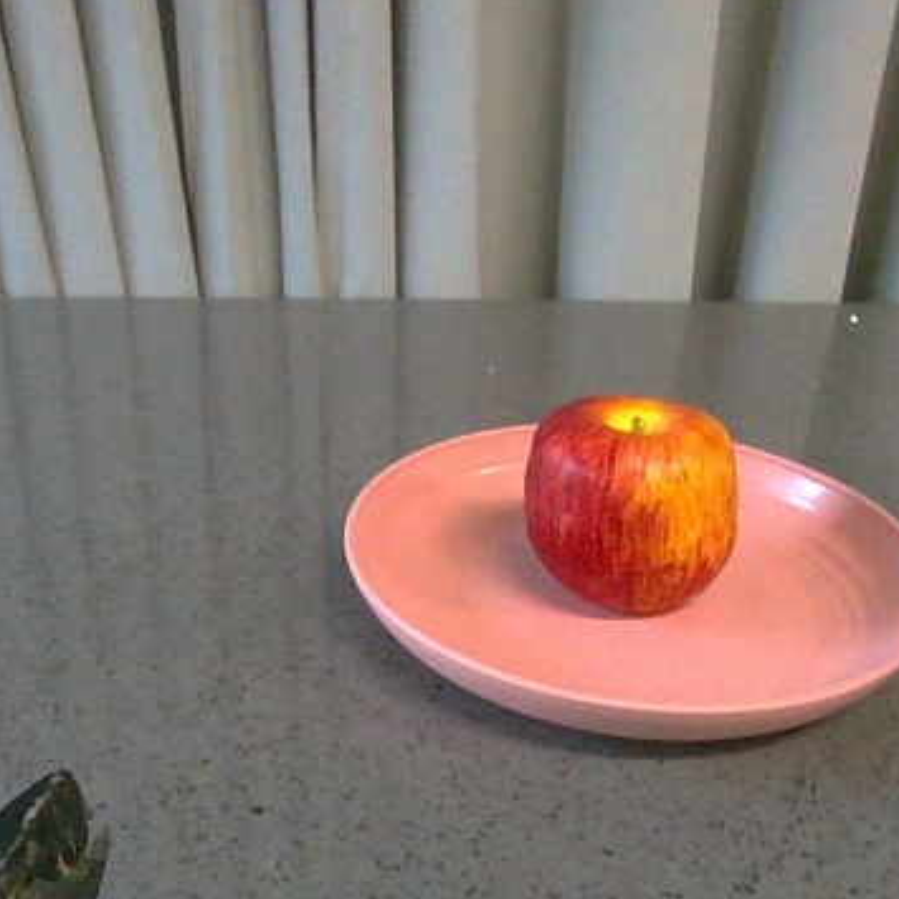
Prompt: Which way should the gripper drift, right or left, to bump into the plate at (806, 634)?
Response: Right

Prompt: If the robot was trying to centre the apple at (634, 500), did its aim overshoot to the right?
Response: No

